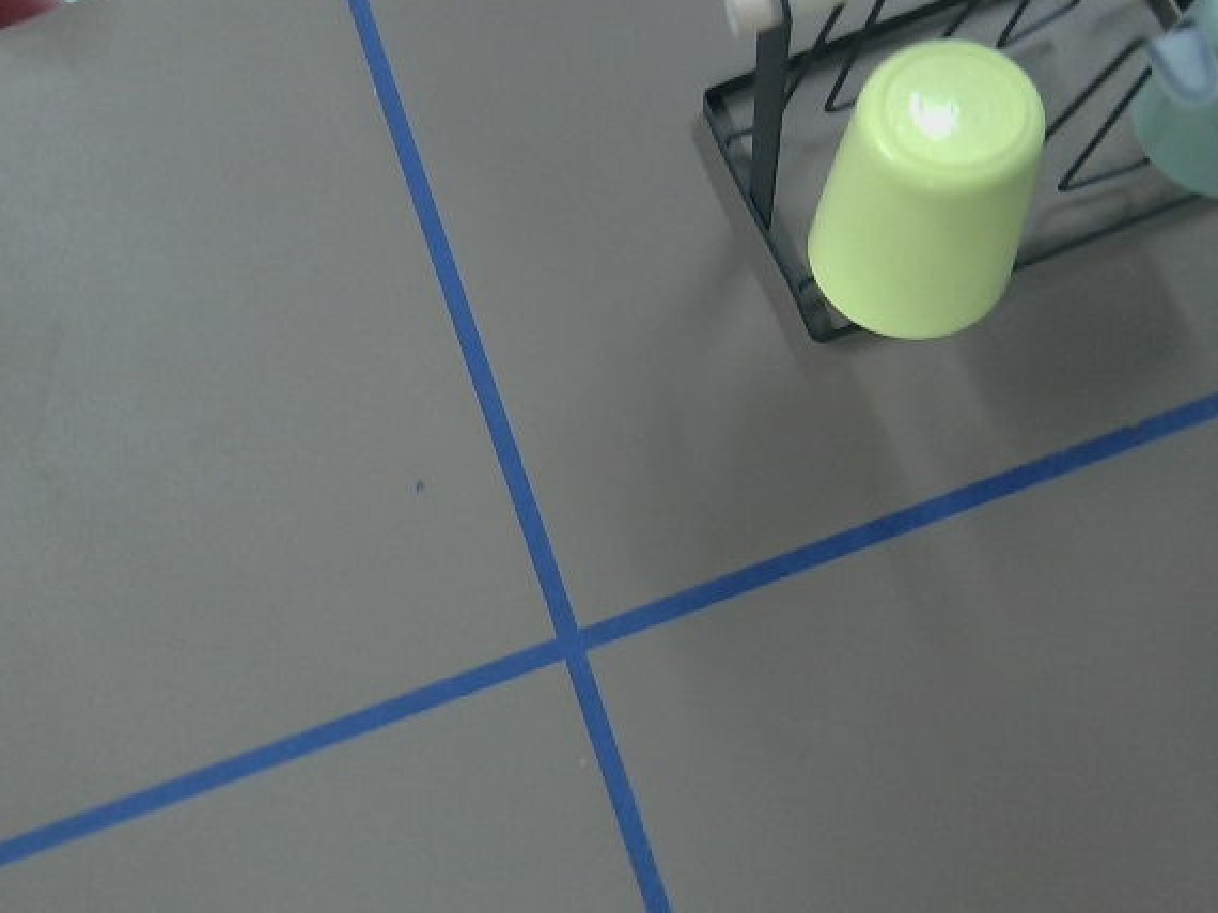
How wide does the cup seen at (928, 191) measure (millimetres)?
62 mm
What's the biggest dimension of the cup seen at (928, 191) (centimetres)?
10.4 cm
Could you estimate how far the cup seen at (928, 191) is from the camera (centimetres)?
30.0 cm
